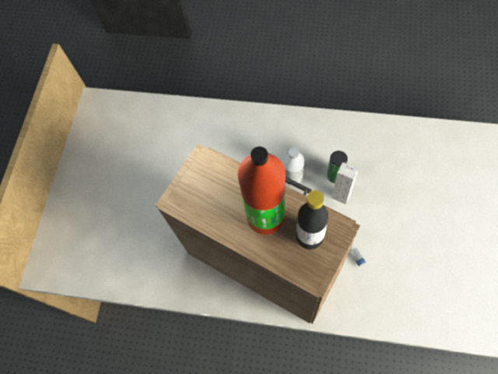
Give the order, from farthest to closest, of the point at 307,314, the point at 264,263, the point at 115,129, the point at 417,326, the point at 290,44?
1. the point at 290,44
2. the point at 115,129
3. the point at 417,326
4. the point at 307,314
5. the point at 264,263

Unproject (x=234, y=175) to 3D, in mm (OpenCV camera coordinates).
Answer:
(-34, -27, 1166)

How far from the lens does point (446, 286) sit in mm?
1426

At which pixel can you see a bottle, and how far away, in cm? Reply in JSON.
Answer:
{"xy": [294, 165], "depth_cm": 146.2}

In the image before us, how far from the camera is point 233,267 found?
129.2cm

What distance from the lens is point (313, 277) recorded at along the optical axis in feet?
3.474

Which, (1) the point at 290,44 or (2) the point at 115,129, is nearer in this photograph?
(2) the point at 115,129

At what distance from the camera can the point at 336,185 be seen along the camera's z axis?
1.451 meters

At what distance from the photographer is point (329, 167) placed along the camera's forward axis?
1.503 metres

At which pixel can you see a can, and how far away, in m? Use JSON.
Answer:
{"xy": [335, 164], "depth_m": 1.455}

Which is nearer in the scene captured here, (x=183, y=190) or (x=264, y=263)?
(x=264, y=263)

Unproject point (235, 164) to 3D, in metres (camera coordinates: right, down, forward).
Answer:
(-0.032, -0.053, 1.177)

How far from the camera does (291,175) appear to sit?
151.4 cm

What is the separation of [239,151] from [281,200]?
70.2 cm

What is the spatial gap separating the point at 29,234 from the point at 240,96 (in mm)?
1330

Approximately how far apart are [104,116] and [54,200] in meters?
0.339

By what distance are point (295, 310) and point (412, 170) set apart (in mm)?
599

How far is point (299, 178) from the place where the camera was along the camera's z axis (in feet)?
5.073

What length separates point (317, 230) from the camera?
960mm
